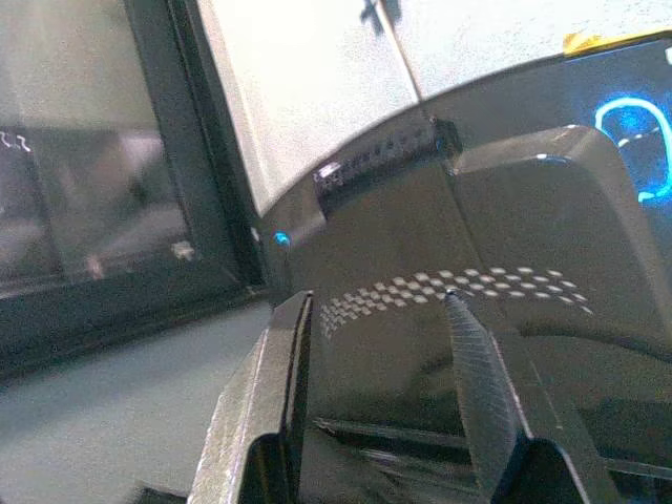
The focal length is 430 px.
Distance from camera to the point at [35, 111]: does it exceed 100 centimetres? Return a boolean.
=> False
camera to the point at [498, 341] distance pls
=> 8.3 centimetres
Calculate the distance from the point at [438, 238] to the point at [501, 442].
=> 29.0 centimetres
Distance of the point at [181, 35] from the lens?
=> 81.9 centimetres
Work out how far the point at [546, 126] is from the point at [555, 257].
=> 9.1 centimetres
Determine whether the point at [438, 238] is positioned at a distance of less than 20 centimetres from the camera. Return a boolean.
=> False
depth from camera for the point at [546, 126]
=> 28.4 centimetres
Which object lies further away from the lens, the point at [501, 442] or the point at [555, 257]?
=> The point at [555, 257]
